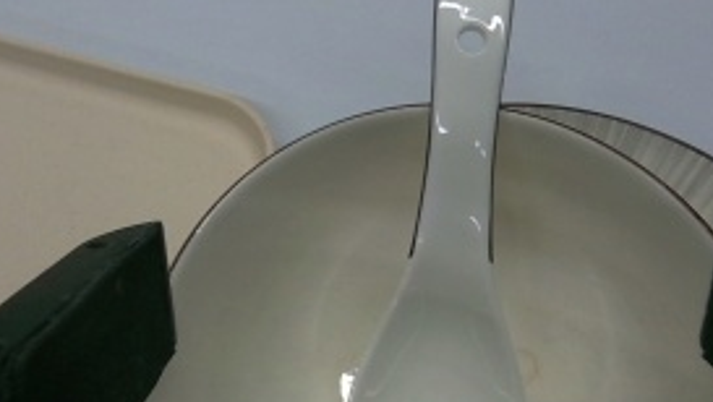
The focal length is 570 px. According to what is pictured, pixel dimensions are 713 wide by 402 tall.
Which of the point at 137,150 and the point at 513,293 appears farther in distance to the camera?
the point at 137,150

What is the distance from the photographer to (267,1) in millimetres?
258

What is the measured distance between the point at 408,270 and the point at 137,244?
0.230ft

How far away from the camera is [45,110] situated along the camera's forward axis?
0.749 feet

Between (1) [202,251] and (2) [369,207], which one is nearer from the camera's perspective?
(1) [202,251]

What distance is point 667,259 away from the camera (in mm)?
117

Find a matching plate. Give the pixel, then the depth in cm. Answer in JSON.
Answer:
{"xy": [682, 173], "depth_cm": 16.9}

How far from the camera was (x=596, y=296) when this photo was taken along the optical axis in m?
0.13

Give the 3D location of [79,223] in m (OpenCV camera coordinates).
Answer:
(-0.095, 0.008, 0.201)

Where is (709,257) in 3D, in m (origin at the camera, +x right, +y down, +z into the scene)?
(0.071, 0.011, 0.109)

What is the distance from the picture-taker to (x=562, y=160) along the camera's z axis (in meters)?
0.13

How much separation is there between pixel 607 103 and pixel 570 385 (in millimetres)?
126

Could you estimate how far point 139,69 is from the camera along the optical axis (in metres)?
0.23

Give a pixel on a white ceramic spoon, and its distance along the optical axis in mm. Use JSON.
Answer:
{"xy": [440, 324], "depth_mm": 134}

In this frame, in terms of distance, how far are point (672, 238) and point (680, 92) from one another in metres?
0.13

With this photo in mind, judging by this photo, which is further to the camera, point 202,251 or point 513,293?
point 513,293

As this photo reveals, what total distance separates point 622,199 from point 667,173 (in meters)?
0.06

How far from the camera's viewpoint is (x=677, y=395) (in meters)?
0.12

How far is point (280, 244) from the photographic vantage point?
5.22 inches
